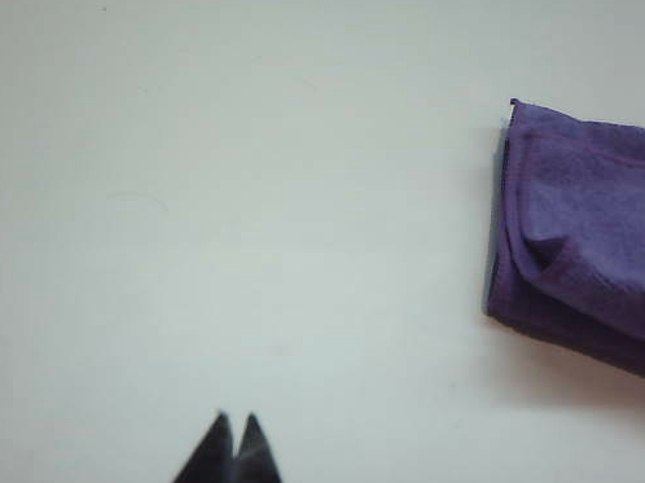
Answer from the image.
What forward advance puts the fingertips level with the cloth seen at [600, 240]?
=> 6 in.
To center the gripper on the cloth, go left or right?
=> Right.
